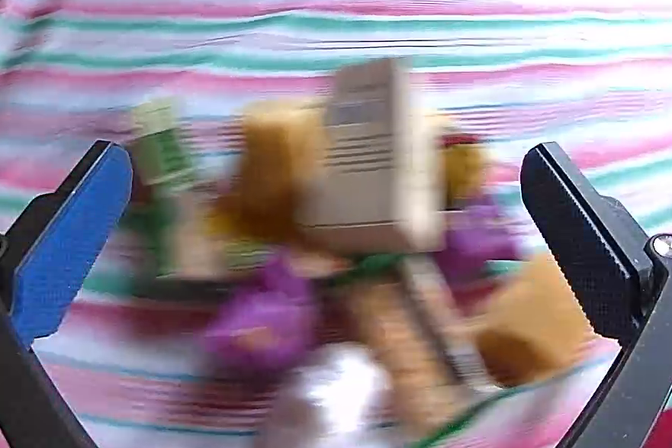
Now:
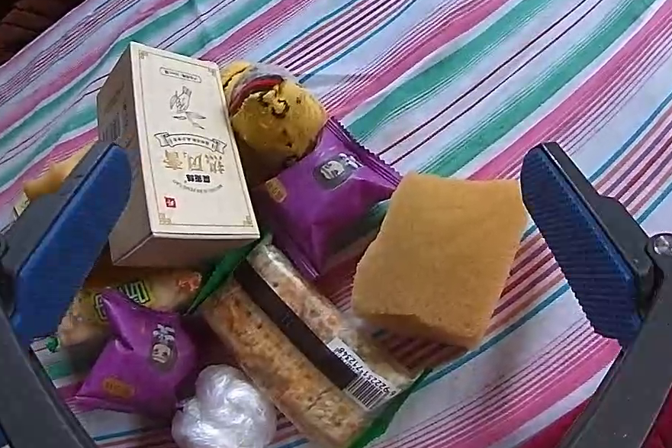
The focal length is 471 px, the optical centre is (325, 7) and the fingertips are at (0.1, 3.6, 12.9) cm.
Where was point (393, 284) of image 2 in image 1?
[527, 315]
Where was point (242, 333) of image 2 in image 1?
[380, 321]
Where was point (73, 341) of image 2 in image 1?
[194, 279]
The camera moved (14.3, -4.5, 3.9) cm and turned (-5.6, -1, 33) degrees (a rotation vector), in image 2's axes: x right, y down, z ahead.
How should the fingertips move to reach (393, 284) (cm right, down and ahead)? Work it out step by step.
In image 1: (527, 315)
Lens distortion: too large to triangulate
Depth by eye ≈ 14.9 cm
Right of the camera ≈ 2.5 cm
Down from the camera ≈ 10.1 cm
From the fingertips = (right, down, depth) - fingertips = (2.5, 10.1, 14.9) - (0.1, 3.6, 12.9) = (2.4, 6.5, 2.0) cm
Is that point where the fingertips would close? no
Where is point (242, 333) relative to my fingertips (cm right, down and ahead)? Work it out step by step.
In image 1: (380, 321)
Lens distortion: too large to triangulate
Depth by eye ≈ 16.4 cm
Right of the camera ≈ -3.6 cm
Down from the camera ≈ 14.0 cm
From the fingertips = (right, down, depth) - fingertips = (-3.6, 14.0, 16.4) - (0.1, 3.6, 12.9) = (-3.7, 10.4, 3.5) cm
Is that point where the fingertips would close? no
